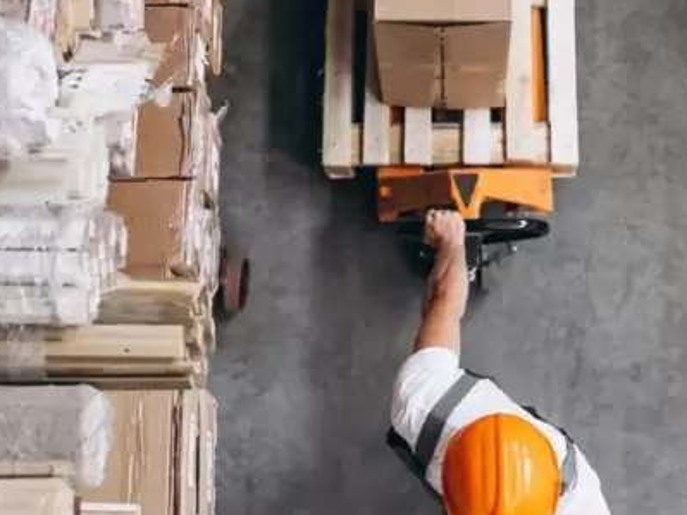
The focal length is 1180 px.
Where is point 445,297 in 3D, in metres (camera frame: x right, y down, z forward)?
(0.29, 0.11, 3.35)

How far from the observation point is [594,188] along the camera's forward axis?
3.82 m

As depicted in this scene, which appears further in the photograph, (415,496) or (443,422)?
(415,496)

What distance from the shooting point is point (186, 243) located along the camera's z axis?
3146 mm

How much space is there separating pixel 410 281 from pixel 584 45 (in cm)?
100

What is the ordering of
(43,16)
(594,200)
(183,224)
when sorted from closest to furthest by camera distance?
(43,16) → (183,224) → (594,200)

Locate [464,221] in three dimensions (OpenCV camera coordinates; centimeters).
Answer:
(37, -11, 355)

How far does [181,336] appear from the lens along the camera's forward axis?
10.1 feet

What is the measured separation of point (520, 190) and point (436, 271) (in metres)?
0.40

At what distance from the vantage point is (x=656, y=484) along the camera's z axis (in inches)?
143

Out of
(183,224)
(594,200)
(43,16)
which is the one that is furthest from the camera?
(594,200)

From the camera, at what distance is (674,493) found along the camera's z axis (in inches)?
142

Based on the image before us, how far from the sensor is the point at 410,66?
3387 millimetres

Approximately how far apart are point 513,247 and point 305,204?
0.70 metres

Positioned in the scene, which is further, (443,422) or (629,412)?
(629,412)

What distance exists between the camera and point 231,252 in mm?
3871

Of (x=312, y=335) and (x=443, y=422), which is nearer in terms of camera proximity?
(x=443, y=422)

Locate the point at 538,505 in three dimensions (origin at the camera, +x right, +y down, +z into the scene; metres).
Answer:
(0.44, 0.56, 2.66)

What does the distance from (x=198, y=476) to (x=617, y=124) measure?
69.4 inches

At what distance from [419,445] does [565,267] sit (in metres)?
1.09

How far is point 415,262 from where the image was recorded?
3827 mm

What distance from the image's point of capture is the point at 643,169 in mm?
3816

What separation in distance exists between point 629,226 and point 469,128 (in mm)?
631
